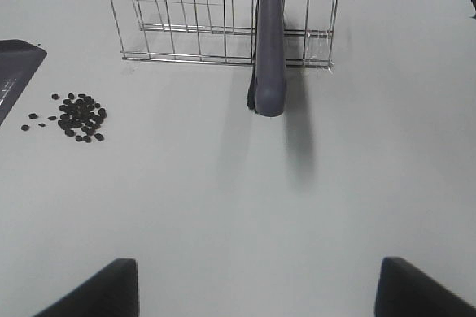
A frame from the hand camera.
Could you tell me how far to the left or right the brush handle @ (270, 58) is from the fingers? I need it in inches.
0.7in to the right
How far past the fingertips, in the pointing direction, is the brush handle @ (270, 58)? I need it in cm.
26.9cm
